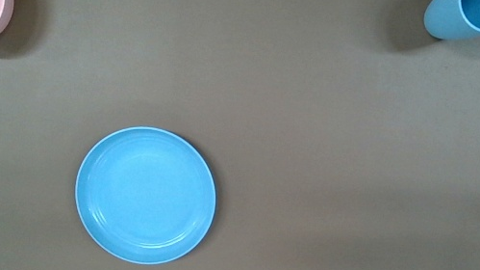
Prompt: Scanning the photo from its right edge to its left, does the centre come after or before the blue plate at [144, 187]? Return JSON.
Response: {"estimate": "before"}

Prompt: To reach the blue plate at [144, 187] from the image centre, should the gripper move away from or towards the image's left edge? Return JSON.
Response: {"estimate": "towards"}

